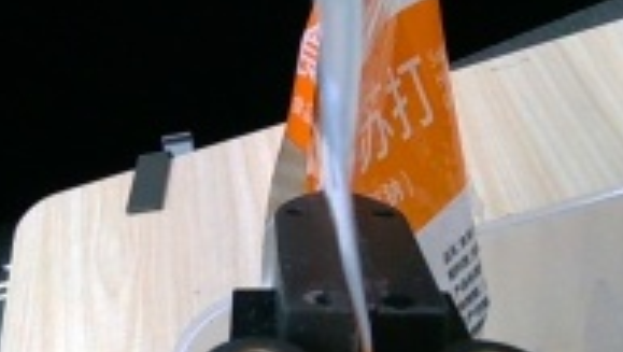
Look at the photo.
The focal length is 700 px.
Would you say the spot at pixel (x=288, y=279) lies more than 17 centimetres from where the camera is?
no
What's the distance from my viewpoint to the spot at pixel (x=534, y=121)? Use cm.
37.1 centimetres
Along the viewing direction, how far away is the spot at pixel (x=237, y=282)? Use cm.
34.5 centimetres
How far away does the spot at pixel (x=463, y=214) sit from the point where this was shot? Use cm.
16.5 centimetres
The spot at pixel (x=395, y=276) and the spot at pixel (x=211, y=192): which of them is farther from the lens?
the spot at pixel (x=211, y=192)
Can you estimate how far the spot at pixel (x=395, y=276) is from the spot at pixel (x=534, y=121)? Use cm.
30.7 centimetres
